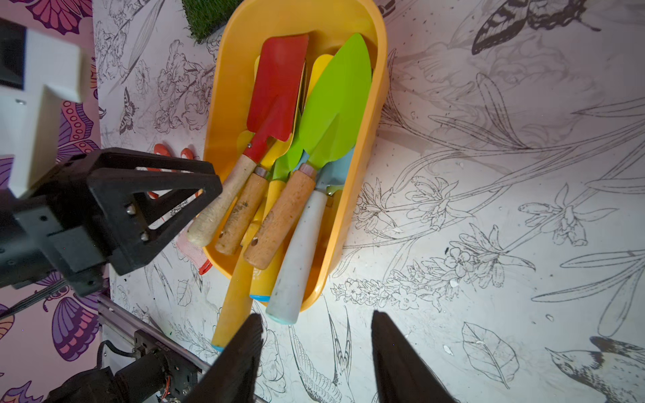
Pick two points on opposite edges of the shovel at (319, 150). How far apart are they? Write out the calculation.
Real size ≈ 16.8 cm
Endpoints: (281, 244), (364, 42)
Size in pixels = √((364 - 281)² + (244 - 42)²) = 218 px
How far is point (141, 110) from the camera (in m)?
0.421
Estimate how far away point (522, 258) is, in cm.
16.7
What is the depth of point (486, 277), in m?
0.178
